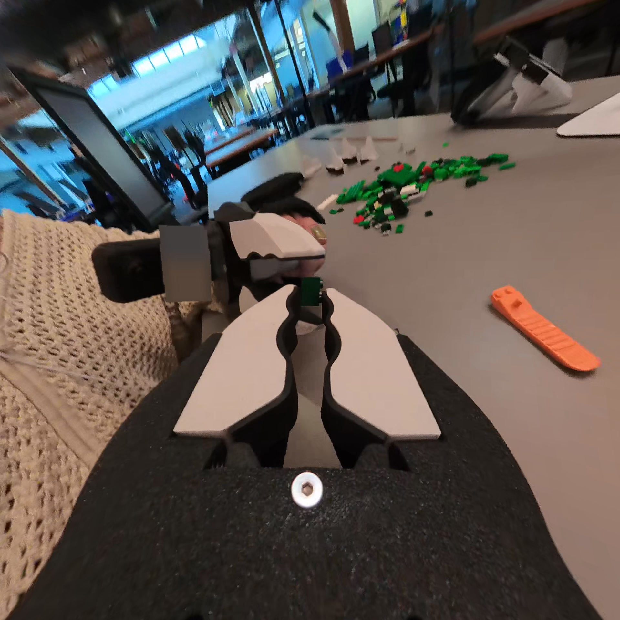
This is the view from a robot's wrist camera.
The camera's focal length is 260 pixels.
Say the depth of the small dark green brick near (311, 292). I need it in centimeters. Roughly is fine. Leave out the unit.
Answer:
14
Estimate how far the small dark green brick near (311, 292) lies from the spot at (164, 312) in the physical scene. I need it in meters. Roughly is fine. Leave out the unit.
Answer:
0.30
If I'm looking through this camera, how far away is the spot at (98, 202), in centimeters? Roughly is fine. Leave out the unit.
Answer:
298
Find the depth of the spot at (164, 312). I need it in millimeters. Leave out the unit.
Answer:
358
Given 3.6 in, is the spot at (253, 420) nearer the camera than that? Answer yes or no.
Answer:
Yes.
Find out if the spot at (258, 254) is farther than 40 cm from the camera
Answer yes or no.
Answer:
No.
